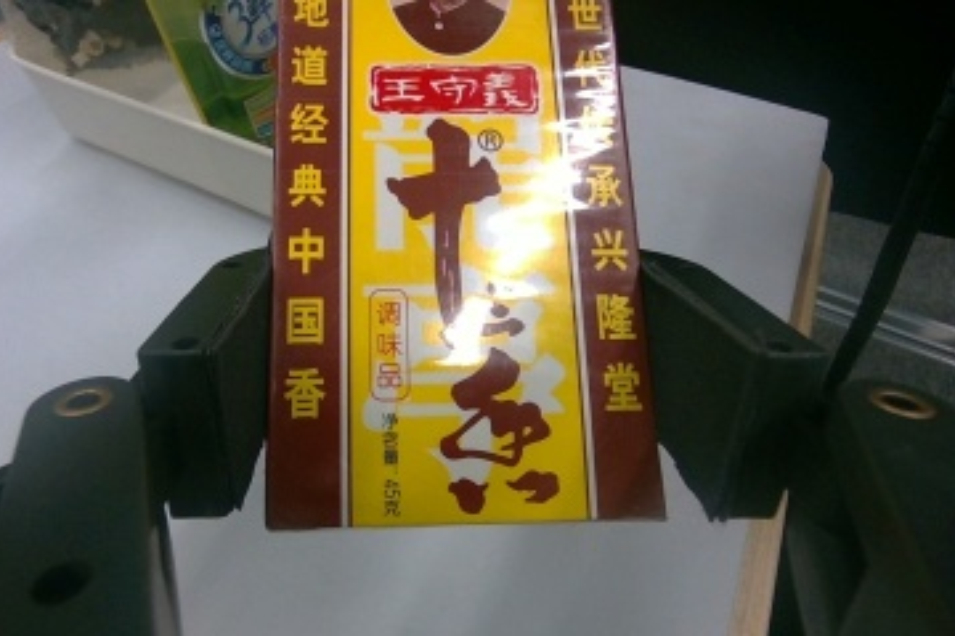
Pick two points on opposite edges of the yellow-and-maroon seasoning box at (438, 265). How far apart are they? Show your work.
Physical size ≈ 5.4 cm
Endpoints: (274, 265), (637, 265)
Size in pixels = 637 - 274 = 363 px
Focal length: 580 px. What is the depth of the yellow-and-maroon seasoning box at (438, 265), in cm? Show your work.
Distance from the camera = focal length * physical size / size in pixels = 580 * 5.4 / 363 = 8.6 cm
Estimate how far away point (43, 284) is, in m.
0.250
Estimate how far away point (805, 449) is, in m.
0.063
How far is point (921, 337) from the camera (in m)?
1.004
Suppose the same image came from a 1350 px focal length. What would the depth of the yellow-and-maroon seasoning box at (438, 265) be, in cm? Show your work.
Distance from the camera = focal length * physical size / size in pixels = 1350 * 5.4 / 363 = 20.1 cm
